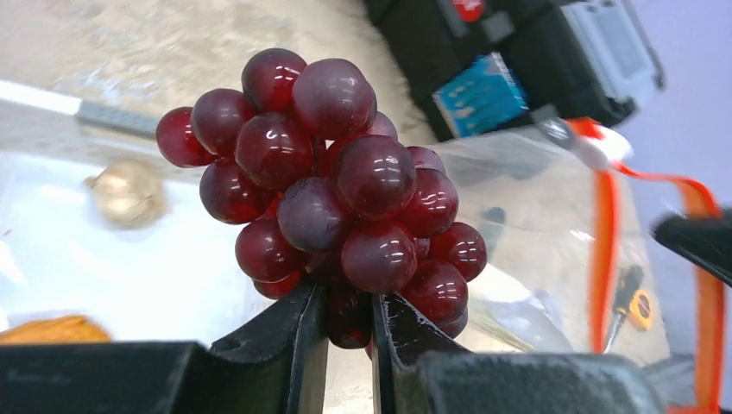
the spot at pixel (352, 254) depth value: 9.3 centimeters
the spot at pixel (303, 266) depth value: 11.4 centimeters
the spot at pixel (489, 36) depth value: 36.2 centimeters
